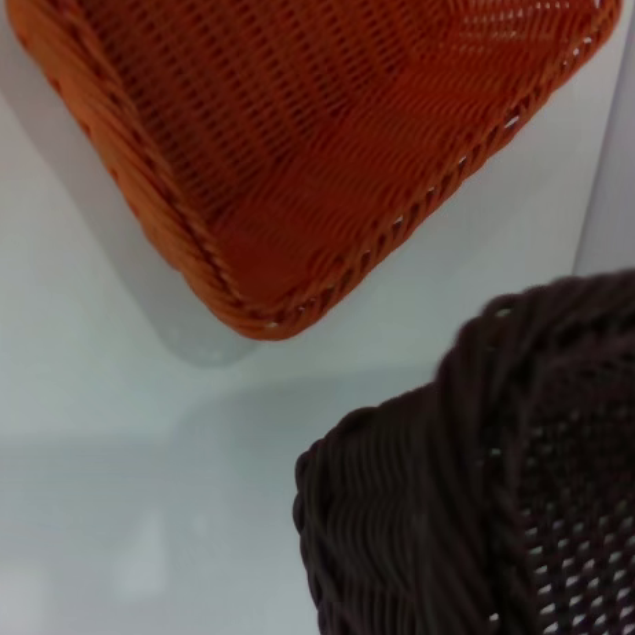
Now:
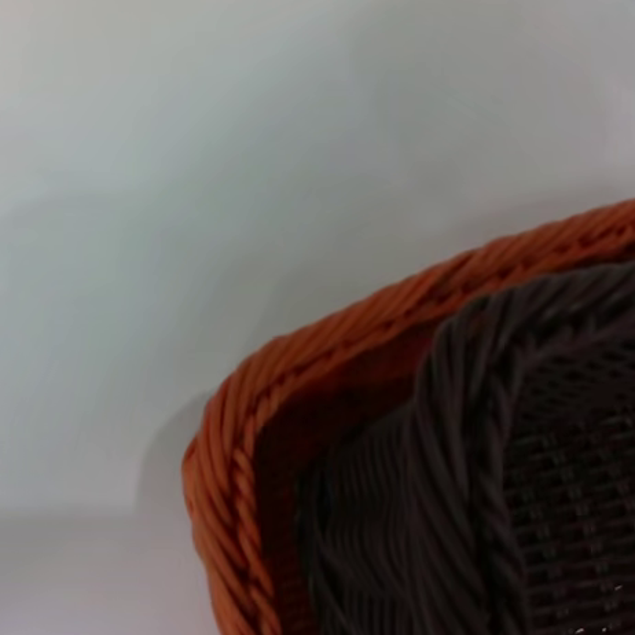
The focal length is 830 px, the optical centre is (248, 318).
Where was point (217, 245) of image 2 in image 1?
out of view
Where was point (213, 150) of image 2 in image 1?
out of view
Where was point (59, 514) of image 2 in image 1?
out of view
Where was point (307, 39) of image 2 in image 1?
out of view
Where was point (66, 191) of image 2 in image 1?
out of view
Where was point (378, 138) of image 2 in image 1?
out of view
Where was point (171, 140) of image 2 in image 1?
out of view
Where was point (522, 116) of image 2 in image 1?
out of view
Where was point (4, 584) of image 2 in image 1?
out of view
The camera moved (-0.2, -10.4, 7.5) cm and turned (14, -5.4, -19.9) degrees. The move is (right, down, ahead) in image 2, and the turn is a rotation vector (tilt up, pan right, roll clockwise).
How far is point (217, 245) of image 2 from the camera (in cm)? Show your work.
In image 1: out of view, so can't triangulate
Estimated depth: about 30.1 cm
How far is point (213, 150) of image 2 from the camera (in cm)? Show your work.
In image 1: out of view, so can't triangulate
Estimated depth: about 30.0 cm
